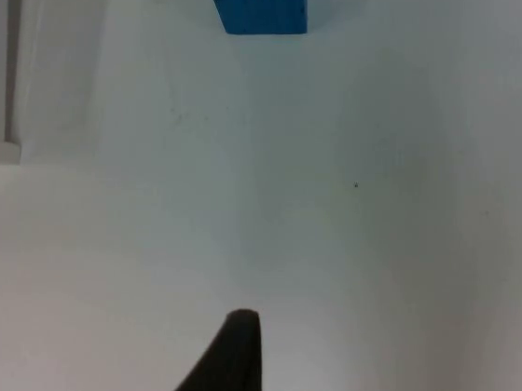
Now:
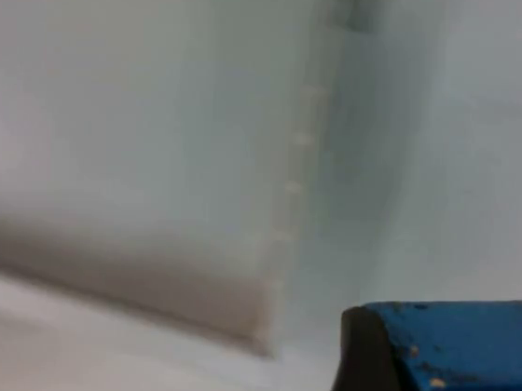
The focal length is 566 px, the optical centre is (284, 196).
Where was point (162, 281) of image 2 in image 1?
out of view
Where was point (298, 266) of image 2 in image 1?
[23, 104]
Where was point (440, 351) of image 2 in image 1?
on the gripper
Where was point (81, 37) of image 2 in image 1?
out of view
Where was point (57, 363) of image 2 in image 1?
out of view
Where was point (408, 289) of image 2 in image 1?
[113, 94]
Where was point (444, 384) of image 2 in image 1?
moved
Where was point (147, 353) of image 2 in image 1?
out of view
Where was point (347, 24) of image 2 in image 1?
out of view
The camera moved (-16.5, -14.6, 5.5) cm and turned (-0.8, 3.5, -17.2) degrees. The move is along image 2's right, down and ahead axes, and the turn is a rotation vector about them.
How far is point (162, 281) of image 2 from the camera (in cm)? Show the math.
Match in image 1: out of view, so can't triangulate
Estimated depth ≈ 28.5 cm
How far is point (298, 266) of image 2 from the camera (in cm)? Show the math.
Match in image 1: (23, 104)
Lens distortion: small
Without the rotation = (23, 104) rotated by (0.8, -3.5, 17.2) degrees = (21, 12)
Shift in x = 21 − 298 = -277 px
Pixels from centre = 21 − 284 = -263 px
Depth = (focal length × move right − pixels from centre × move ahead) / shift = (566 × (-16.5) − (-263) × 5.5) / (-277) = (-9339 − (-1446.5)) / (-277) = -7892.5 / (-277) = 28.5 cm
